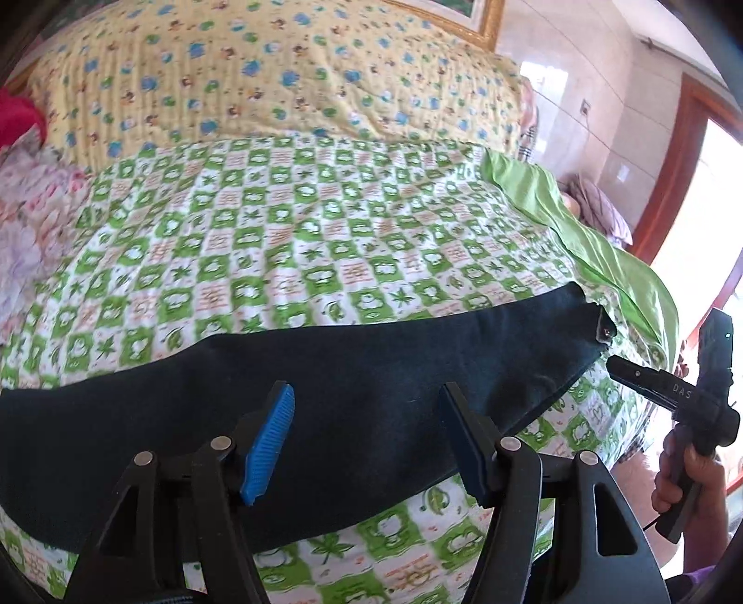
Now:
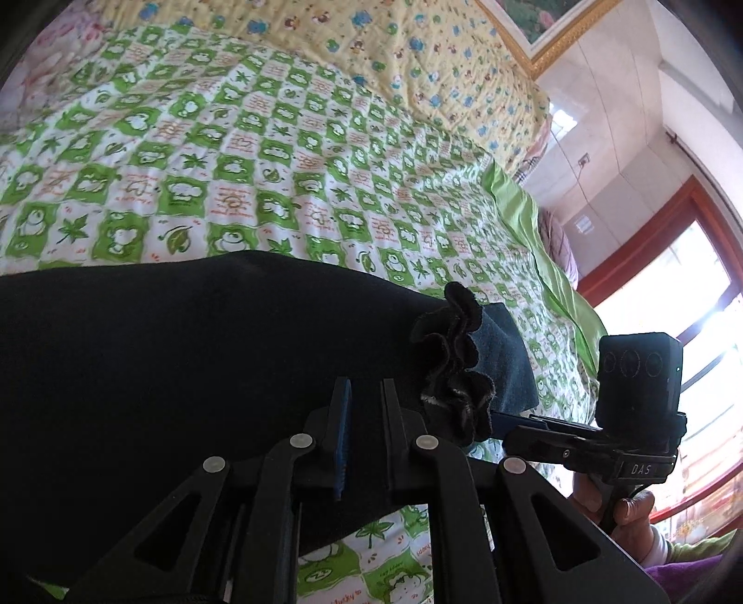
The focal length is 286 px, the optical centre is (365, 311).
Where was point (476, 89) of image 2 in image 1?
[435, 88]
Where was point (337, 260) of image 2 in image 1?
[303, 319]
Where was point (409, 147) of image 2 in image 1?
[387, 175]
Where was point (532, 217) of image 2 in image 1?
[550, 189]
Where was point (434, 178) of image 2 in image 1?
[422, 194]
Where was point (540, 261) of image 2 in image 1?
[568, 233]
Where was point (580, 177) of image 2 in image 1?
[590, 127]
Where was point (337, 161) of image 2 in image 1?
[306, 224]
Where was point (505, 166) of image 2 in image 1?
[505, 149]
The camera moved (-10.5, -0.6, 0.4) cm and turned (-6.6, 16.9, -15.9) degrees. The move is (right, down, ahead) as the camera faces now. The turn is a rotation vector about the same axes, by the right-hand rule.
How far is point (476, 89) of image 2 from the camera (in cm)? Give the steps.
Match in image 1: (435, 88)
Lens distortion: too large to triangulate
Depth ≈ 52.0 cm
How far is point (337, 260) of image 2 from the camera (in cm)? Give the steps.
Match in image 1: (303, 319)
Lens distortion: small
Corrected for the turn = (303, 319) rotated by (6.6, -16.9, 15.9) degrees = (211, 253)
Shift in x = 211 − 337 = -126 px
Pixels from centre = 211 − 365 = -154 px
Depth = (focal length × move right − pixels from centre × move ahead) / shift = (286 × (-10.5) − (-154) × 0.4) / (-126) = (-3003 − (-61.6)) / (-126) = -2941.4 / (-126) = 23.3 cm
